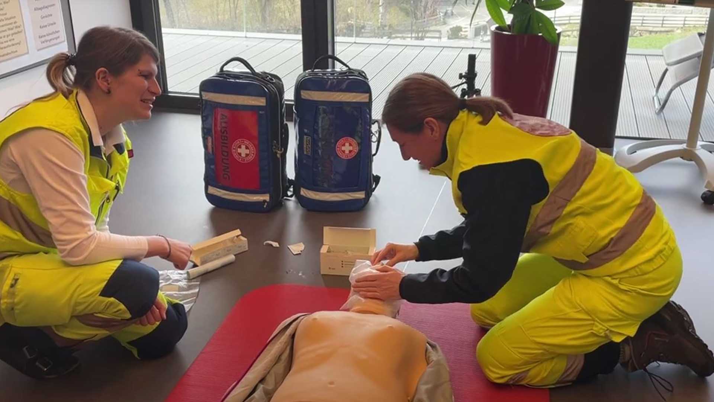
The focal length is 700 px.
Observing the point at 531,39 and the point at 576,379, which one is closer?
the point at 576,379

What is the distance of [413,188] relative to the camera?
3166 millimetres

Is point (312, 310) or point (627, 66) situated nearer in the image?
point (312, 310)

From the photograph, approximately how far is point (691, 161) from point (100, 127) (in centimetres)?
272

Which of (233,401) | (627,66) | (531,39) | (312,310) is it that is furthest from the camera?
(627,66)

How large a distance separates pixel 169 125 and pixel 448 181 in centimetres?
175

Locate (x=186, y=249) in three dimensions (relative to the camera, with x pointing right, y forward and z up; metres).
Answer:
(-0.47, 1.93, -0.13)

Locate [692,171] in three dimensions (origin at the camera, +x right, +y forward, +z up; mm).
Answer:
(1584, 3297, 141)

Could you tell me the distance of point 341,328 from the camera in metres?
1.67

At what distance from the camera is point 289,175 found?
10.9ft

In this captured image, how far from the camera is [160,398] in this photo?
1.84m

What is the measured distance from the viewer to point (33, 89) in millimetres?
3523

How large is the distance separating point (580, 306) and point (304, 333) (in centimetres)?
71

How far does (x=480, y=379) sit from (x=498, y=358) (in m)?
0.10

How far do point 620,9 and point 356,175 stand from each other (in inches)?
63.8

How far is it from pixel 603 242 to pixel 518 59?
1.78 metres

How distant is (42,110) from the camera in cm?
171

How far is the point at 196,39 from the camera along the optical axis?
14.6 feet

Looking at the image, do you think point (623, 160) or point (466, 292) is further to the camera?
point (623, 160)

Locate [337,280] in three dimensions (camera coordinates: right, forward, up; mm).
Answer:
(-68, 2414, -273)

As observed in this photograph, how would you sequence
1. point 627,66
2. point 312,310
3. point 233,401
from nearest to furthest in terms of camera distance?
1. point 233,401
2. point 312,310
3. point 627,66

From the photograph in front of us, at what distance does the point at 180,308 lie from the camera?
2.09 meters

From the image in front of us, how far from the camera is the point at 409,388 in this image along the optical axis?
65.5 inches
